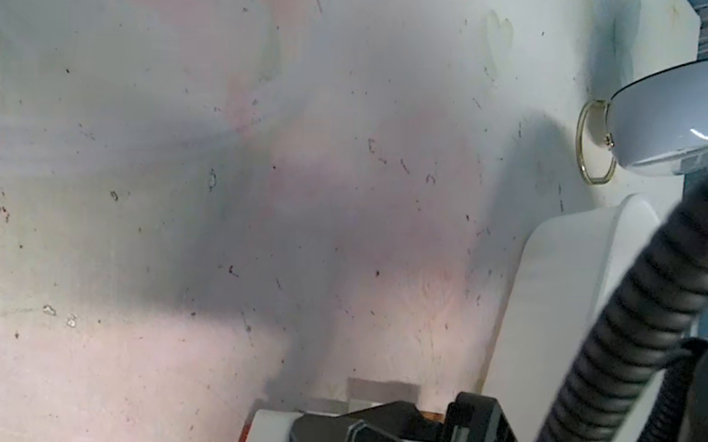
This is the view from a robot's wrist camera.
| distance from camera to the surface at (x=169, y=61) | 25.6 cm |
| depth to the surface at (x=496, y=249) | 44.8 cm |
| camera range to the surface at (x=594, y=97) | 57.1 cm |
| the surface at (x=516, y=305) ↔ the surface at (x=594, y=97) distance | 21.0 cm |
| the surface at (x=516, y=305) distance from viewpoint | 43.7 cm |
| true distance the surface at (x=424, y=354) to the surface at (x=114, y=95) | 23.1 cm |
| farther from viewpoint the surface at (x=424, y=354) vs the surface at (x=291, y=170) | the surface at (x=424, y=354) |
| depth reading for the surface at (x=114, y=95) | 23.6 cm |
